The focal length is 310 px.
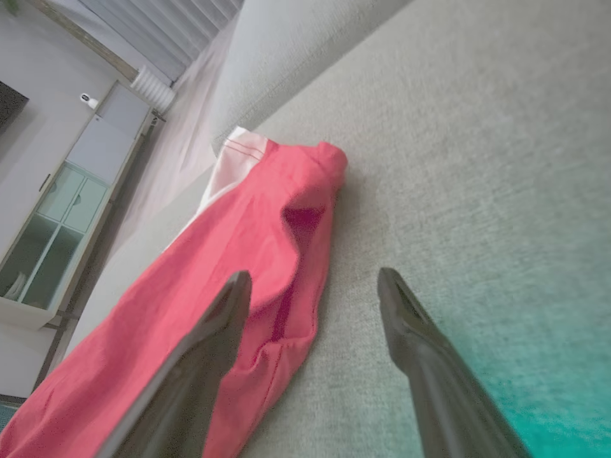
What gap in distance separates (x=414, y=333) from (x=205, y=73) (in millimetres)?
3182

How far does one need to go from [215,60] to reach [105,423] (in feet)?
10.189

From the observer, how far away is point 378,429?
9.7 cm

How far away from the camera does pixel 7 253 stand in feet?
5.778

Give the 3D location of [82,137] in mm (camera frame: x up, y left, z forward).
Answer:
(647, 1582, 2269)

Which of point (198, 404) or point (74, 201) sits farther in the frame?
point (74, 201)

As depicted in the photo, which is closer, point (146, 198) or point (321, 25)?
point (321, 25)

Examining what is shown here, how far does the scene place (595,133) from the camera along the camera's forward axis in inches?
3.75

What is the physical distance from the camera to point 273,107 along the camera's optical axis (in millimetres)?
491

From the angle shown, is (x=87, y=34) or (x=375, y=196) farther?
(x=87, y=34)

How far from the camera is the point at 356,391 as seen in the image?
0.354 feet

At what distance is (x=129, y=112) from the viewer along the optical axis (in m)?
2.721

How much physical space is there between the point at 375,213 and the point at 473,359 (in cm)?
7.2

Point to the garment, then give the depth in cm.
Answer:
(233, 254), 17.9 cm

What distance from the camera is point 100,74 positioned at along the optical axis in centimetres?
295.9

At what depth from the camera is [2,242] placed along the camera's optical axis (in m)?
1.928

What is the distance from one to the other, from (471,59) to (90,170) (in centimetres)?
261.0

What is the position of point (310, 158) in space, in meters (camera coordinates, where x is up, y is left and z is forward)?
(0.033, -0.002, 0.150)
